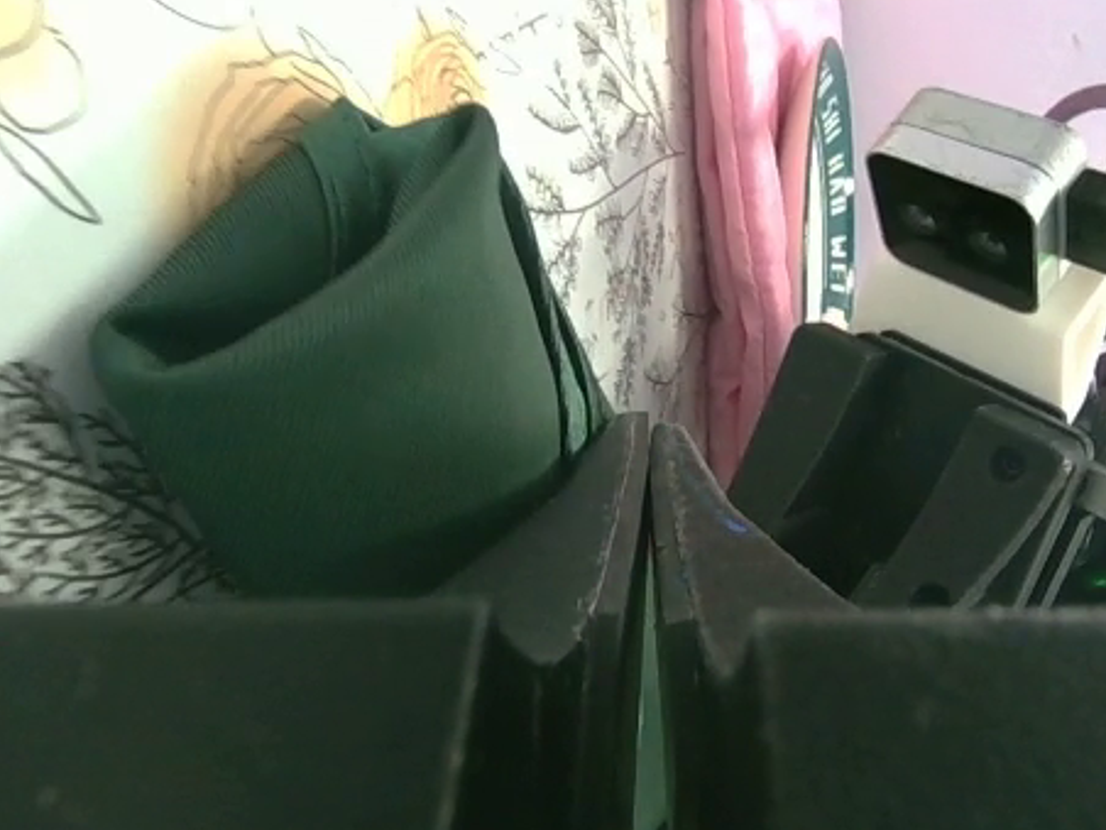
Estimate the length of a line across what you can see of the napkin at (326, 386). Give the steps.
Physical size ≈ 4.8 cm
Opposite edges: (174, 497), (535, 236)
Apparent size = sqrt((535 - 174)^2 + (497 - 236)^2) = 445 px
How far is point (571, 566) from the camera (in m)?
0.087
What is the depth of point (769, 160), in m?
0.281
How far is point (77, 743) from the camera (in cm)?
3.1
